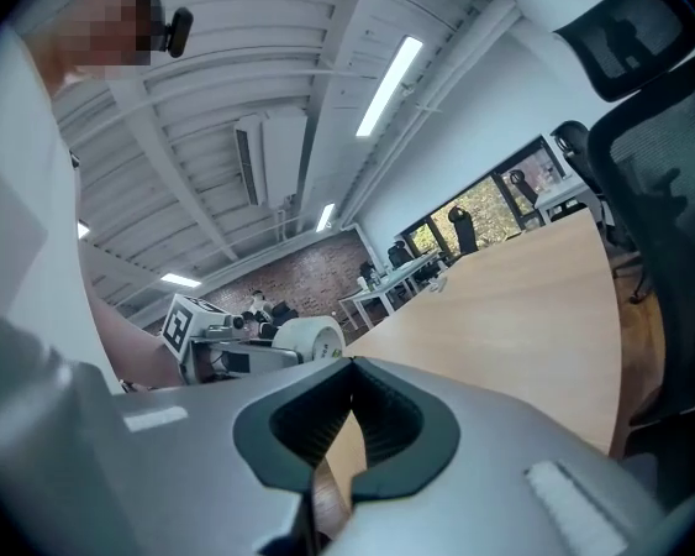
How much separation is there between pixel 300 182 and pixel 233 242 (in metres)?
1.633

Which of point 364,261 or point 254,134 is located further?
point 364,261

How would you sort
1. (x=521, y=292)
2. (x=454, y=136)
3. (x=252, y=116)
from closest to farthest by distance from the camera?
(x=521, y=292) < (x=252, y=116) < (x=454, y=136)

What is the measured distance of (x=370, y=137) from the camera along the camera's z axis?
2.549m

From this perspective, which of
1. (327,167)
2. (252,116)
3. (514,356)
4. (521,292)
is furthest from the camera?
(327,167)

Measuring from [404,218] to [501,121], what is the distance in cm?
244.2

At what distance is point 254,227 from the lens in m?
3.353

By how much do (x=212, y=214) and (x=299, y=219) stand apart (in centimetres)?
173.9

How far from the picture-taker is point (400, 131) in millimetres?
2080

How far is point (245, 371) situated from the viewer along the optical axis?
0.581 ft

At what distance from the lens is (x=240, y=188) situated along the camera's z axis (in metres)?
2.235

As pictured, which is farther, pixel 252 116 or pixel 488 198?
pixel 488 198

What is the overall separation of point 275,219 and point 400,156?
8.416ft

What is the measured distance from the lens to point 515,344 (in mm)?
264

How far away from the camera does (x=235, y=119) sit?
1.287 meters

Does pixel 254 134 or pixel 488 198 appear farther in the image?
pixel 488 198

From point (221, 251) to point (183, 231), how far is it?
3.573 feet

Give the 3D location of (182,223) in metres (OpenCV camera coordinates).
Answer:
(-2.371, -0.745, 2.111)

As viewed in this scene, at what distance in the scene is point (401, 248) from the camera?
322.0cm

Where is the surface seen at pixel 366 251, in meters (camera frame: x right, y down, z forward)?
(0.495, -0.709, 4.938)

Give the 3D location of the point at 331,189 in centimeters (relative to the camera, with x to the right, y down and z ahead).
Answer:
(-33.6, -179.7, 356.9)

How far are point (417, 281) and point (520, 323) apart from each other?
9.314ft

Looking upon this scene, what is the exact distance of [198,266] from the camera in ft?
10.845
